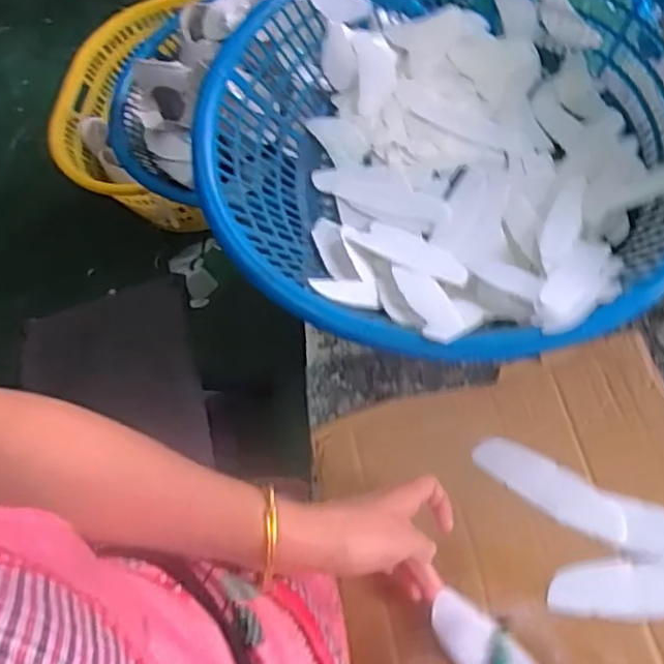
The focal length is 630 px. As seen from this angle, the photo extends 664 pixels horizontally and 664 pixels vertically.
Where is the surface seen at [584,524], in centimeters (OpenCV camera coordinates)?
(21.1, 15.6, 53.6)

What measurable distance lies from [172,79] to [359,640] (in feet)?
2.661

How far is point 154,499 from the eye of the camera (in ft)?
1.464

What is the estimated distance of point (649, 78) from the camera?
2.097 feet

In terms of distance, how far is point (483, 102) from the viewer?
0.722m

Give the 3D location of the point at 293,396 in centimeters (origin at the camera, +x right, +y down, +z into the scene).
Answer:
(-6.5, 11.9, 143.9)

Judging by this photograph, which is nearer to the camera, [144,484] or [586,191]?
[144,484]

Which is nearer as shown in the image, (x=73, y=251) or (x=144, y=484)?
(x=144, y=484)

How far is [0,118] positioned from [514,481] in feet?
6.336

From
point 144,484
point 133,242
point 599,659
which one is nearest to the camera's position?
point 144,484

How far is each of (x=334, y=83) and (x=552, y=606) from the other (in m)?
0.597

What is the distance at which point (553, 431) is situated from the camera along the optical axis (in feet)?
1.854

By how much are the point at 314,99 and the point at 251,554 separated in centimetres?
50.6

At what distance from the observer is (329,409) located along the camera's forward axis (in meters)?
0.635

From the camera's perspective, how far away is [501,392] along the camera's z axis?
1.931 feet

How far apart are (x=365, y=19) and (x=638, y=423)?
0.558 meters

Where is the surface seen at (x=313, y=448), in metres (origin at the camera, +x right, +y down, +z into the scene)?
(-0.008, 0.096, 0.616)

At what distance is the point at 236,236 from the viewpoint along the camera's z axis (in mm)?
576

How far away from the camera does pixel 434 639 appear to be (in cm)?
54.6

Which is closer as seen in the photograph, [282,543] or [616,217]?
[282,543]

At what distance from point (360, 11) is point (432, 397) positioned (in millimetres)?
472

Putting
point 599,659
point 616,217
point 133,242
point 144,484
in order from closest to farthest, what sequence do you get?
point 144,484, point 599,659, point 616,217, point 133,242

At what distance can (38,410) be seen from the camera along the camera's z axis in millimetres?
442
